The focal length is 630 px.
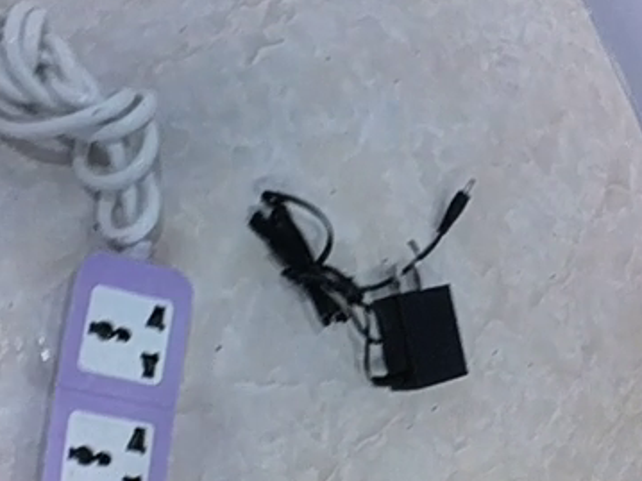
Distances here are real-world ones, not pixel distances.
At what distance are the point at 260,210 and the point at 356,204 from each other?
2.22 inches

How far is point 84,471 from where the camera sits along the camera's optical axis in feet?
0.718

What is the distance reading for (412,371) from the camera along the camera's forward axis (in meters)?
0.302

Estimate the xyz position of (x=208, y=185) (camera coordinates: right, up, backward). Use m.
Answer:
(-0.054, 0.027, -0.302)

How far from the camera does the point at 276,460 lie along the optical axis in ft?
0.932

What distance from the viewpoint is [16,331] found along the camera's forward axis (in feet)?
0.812

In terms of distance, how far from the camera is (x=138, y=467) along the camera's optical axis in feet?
0.750

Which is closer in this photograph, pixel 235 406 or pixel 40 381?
pixel 40 381

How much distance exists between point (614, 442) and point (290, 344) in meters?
0.244

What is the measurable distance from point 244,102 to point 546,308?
22.3 centimetres

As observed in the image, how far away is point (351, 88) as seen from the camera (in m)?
0.352

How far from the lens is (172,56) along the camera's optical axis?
1.013 ft

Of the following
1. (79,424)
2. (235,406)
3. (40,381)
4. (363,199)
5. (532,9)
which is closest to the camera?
(79,424)

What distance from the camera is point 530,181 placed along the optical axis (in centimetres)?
39.8

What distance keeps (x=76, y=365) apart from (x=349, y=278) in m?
0.145

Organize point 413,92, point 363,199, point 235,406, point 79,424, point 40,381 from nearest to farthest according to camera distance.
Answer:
point 79,424, point 40,381, point 235,406, point 363,199, point 413,92

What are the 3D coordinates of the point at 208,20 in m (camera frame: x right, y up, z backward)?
(-0.061, 0.118, -0.323)

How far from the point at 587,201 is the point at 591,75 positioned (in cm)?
11.5

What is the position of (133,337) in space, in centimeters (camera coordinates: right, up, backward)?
(-7.4, -3.8, -24.0)

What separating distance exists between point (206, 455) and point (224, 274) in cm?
8.4

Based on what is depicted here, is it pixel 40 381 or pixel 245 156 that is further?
pixel 245 156

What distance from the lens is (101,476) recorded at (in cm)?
22.1

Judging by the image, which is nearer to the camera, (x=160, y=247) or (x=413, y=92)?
(x=160, y=247)
